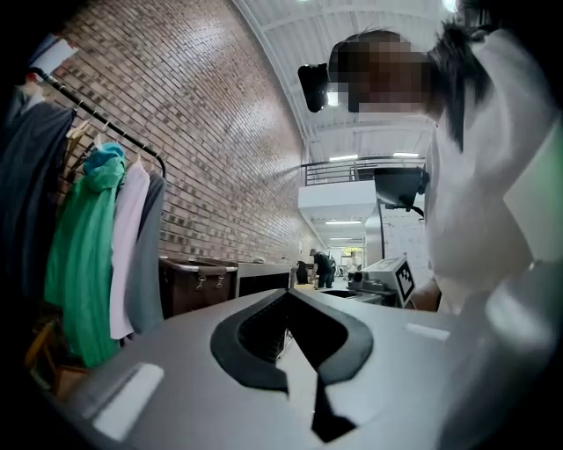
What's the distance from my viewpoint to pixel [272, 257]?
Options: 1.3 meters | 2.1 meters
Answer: 2.1 meters
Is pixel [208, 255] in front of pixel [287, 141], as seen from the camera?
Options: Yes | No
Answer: Yes
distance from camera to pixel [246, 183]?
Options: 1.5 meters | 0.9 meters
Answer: 1.5 meters
